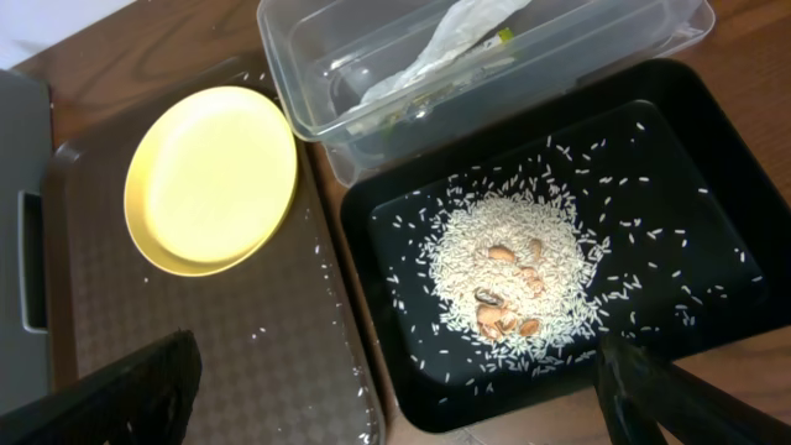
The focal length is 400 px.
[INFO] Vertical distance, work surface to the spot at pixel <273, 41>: 0.096 m
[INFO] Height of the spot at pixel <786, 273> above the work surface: 0.017 m
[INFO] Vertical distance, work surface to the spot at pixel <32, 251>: 0.025 m
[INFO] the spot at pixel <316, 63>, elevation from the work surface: 0.034 m
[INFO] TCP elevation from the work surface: 0.224 m
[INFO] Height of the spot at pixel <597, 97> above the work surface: 0.017 m
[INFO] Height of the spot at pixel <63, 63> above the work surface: 0.000 m
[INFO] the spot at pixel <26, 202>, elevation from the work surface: 0.029 m
